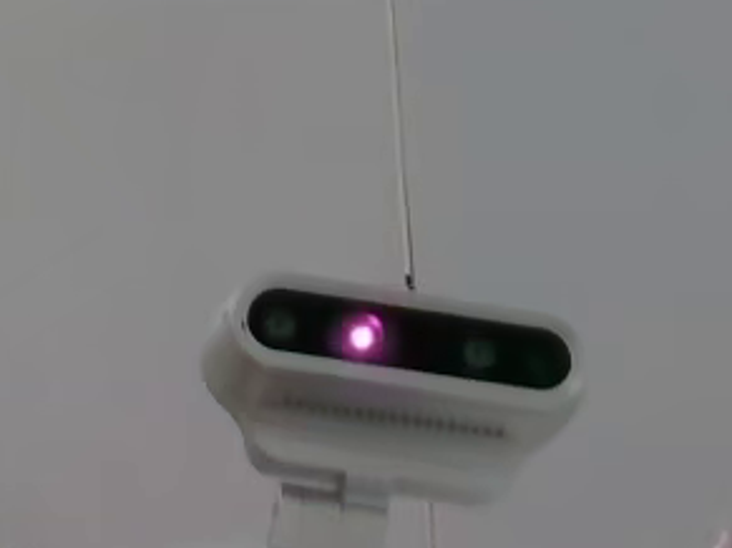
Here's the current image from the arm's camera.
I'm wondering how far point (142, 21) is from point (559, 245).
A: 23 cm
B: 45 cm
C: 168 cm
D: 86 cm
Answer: A
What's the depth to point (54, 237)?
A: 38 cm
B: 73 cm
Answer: B
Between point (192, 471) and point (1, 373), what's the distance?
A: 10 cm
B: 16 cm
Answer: A
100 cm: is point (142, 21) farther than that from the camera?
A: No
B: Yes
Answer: A
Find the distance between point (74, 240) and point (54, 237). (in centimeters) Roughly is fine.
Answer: 1 cm
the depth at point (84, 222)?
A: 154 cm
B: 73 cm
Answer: B
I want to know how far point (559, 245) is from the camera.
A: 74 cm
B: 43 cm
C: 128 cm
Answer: A
